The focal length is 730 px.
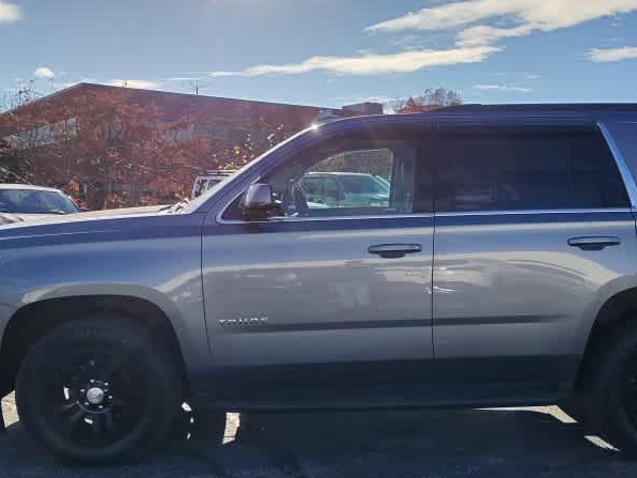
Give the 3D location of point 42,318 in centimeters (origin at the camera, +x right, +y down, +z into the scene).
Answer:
(-154, 45, 423)

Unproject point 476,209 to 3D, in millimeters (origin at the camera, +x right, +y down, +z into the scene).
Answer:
(871, -165, 4008)

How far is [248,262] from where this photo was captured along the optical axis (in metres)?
3.96

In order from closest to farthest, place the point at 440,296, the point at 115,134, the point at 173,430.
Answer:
the point at 440,296 → the point at 173,430 → the point at 115,134

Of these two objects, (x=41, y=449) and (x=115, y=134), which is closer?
(x=41, y=449)

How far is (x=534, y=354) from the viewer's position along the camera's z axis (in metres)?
3.95

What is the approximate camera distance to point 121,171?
21.8 metres

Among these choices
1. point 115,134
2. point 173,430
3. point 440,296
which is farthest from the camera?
point 115,134

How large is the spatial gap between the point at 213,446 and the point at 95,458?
69 centimetres

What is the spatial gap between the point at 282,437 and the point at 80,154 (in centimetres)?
1853

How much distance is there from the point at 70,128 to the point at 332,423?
1910cm

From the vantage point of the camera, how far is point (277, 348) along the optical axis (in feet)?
13.0

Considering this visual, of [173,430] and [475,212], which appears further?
[173,430]

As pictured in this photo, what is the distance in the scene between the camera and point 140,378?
13.5 ft

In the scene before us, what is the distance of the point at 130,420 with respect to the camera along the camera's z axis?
4.14m

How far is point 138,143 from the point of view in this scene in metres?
21.9

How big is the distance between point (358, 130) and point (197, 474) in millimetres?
2121

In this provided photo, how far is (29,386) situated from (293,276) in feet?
5.14

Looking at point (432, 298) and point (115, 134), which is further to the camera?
point (115, 134)

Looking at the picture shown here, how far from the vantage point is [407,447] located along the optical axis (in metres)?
4.36

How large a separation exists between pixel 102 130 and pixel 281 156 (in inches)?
735

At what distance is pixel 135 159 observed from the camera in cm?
2186

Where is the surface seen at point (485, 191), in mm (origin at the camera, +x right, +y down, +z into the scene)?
(933, -262, 4048)
